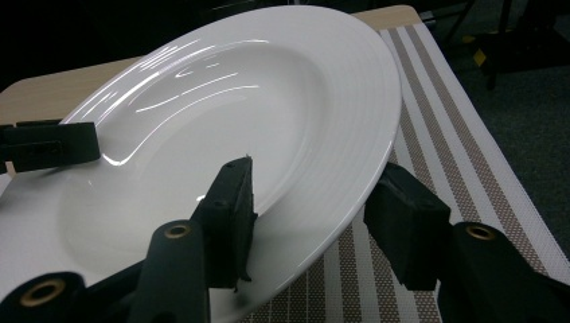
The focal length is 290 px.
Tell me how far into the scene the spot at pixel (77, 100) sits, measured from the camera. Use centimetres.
I'd estimate 49.3 centimeters.
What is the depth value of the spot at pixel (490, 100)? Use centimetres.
The camera is 119.4 centimeters from the spot at pixel (490, 100).
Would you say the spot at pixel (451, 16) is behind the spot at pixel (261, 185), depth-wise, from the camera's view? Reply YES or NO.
YES
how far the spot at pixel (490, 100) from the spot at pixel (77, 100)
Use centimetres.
Straight line: 139.6 centimeters.
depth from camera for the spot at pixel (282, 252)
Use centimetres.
8.1 centimeters from the camera.
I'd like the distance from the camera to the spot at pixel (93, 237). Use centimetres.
Somewhere near 14.8 centimeters.
